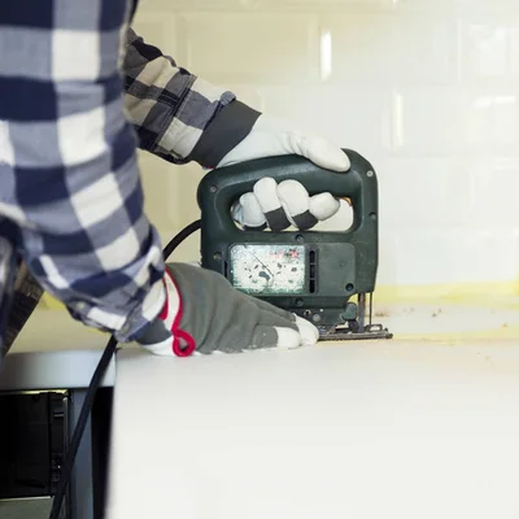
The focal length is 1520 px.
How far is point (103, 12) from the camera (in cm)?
120.9
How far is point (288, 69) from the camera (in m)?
2.373
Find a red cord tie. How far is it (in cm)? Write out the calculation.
Location: (178, 334)
Endpoints: (166, 270), (184, 356)
Size in pixels = √((184 - 166)² + (356 - 270)²) = 88 px
Physical size ≈ 8.9 cm
Distance from the camera = focal length × physical size / size in pixels = 1520 × 8.9 / 88 = 153.7 cm
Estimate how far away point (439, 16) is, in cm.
242.8
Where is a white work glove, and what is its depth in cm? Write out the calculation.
Location: (287, 192)
Endpoints: (280, 120), (287, 227)
Size in pixels = √((287 - 280)² + (227 - 120)²) = 107 px
Physical size ≈ 12.2 cm
Distance from the camera = focal length × physical size / size in pixels = 1520 × 12.2 / 107 = 173.3 cm
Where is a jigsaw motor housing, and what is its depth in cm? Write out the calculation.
Location: (295, 251)
Endpoints: (197, 203), (376, 269)
Size in pixels = √((376 - 197)² + (269 - 203)²) = 191 px
Physical size ≈ 21.8 cm
Distance from the camera = focal length × physical size / size in pixels = 1520 × 21.8 / 191 = 173.5 cm
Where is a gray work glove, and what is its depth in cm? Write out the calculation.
Location: (218, 318)
Endpoints: (162, 310), (318, 332)
Size in pixels = √((318 - 162)² + (332 - 310)²) = 158 px
Physical size ≈ 16.3 cm
Distance from the camera = focal length × physical size / size in pixels = 1520 × 16.3 / 158 = 156.8 cm
